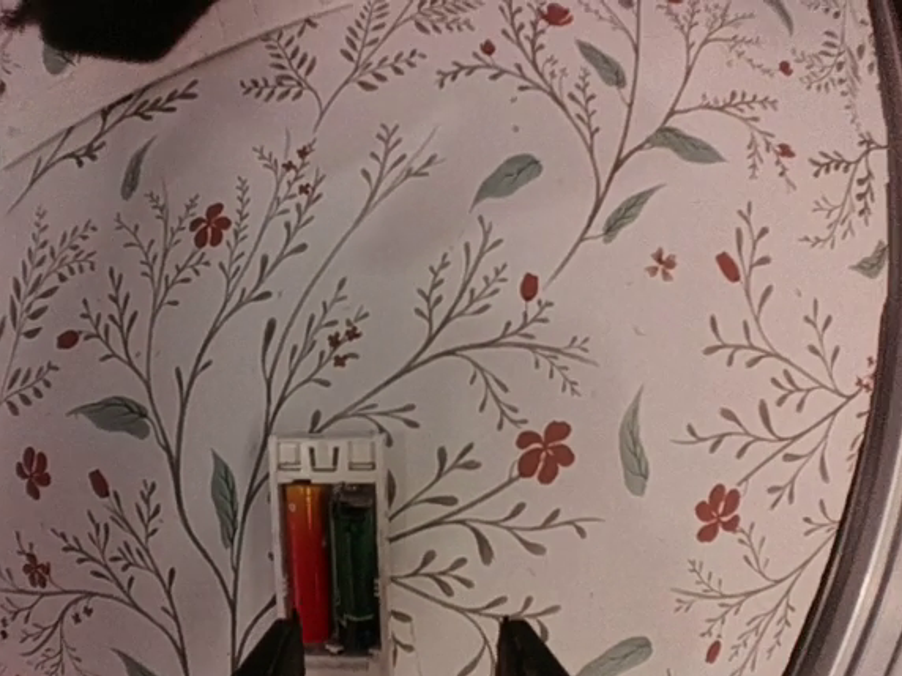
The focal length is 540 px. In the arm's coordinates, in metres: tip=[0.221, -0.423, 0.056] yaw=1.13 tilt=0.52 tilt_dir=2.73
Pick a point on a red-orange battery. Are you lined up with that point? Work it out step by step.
Red-orange battery: pixel (303, 497)
Where the gripper would land: (405, 564)
Offset right in the image ≈ -0.025 m
Offset up in the image ≈ 0.024 m
Image right, in the arm's axes = (cos(yaw), sin(yaw)) = (cos(1.13), sin(1.13)) = (0.427, 0.904)
Image up, in the arm's axes = (-sin(yaw), cos(yaw)) = (-0.904, 0.427)
Move = offset right × image right + offset up × image up = -0.025 × (0.427, 0.904) + 0.024 × (-0.904, 0.427) = (-0.032, -0.012) m
New position = tip + move = (0.221, -0.423) + (-0.032, -0.012) = (0.189, -0.435) m
Distance to move = √((-0.032)² + (-0.012)²) = 0.034 m
Lined up (within 0.02 m)? 0.034 ≥ 0.02, so no
